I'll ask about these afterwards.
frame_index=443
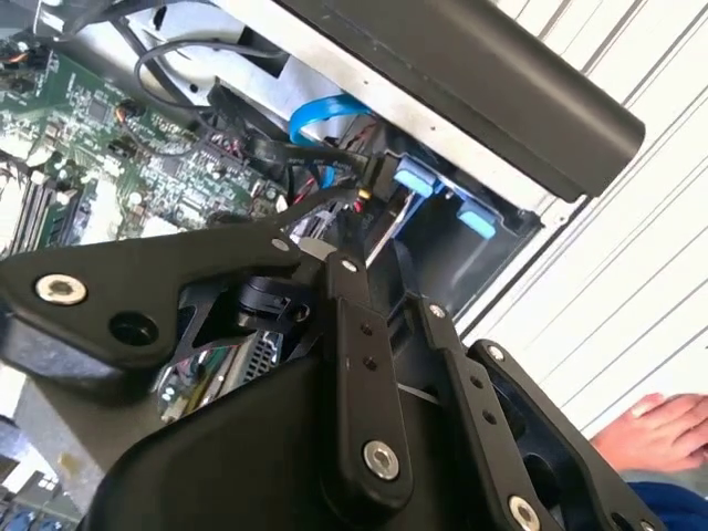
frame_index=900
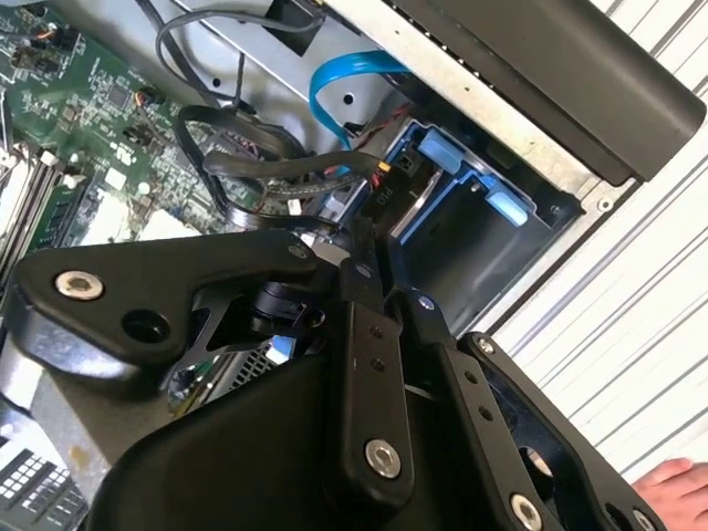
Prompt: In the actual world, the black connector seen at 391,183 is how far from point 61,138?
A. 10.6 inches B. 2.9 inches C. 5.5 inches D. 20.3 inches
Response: A. 10.6 inches

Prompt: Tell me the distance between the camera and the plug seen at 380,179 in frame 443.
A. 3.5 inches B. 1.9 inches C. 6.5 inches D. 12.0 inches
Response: C. 6.5 inches

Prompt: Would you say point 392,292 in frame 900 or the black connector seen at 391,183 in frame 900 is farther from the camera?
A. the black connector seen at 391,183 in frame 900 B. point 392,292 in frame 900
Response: A. the black connector seen at 391,183 in frame 900

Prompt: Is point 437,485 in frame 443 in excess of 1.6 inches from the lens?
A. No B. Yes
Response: B. Yes

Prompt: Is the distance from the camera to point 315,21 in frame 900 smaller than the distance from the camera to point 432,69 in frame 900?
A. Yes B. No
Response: B. No

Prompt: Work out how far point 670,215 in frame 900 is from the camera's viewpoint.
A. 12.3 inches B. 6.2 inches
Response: A. 12.3 inches

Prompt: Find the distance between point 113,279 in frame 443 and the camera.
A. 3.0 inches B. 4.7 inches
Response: A. 3.0 inches

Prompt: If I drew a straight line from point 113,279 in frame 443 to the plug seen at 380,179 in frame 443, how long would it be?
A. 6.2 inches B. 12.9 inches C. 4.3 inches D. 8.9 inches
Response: C. 4.3 inches

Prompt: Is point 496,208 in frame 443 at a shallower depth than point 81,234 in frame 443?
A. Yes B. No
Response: A. Yes

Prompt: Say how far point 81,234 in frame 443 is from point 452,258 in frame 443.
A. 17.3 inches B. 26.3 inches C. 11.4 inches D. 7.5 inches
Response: C. 11.4 inches

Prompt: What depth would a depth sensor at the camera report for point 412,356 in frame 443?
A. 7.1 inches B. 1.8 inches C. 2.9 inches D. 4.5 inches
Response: D. 4.5 inches

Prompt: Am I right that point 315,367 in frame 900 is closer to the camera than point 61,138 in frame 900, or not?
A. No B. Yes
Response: B. Yes

